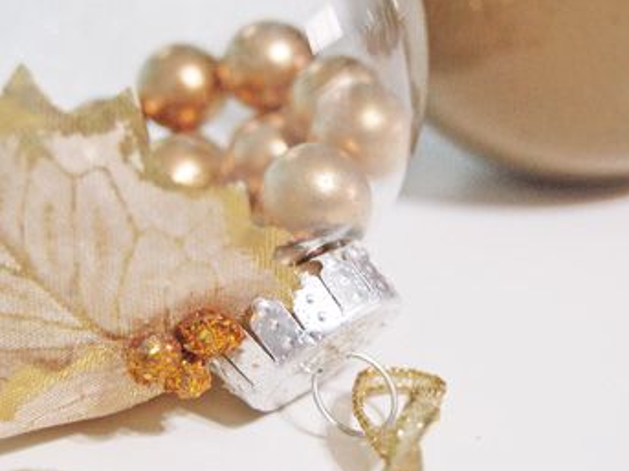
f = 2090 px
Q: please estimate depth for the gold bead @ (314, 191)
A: I'd say 25.7 centimetres.
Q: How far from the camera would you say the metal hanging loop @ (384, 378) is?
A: 25.5 centimetres from the camera.
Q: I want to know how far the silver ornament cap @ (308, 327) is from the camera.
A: The camera is 24.6 centimetres from the silver ornament cap @ (308, 327).
